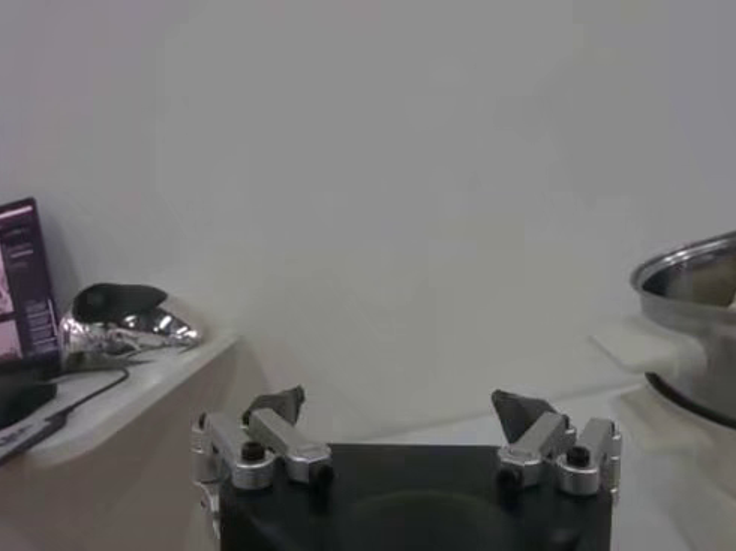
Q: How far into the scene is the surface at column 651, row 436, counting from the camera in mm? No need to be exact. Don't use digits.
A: three hundred twenty-eight millimetres
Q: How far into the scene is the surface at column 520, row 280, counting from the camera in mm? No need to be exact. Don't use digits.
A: six hundred sixty-six millimetres
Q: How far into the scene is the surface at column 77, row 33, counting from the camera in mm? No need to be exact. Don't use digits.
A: seven hundred four millimetres
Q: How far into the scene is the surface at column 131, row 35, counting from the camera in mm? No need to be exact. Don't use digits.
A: six hundred ninety-three millimetres
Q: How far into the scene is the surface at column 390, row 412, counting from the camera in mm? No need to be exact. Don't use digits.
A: seven hundred twenty millimetres
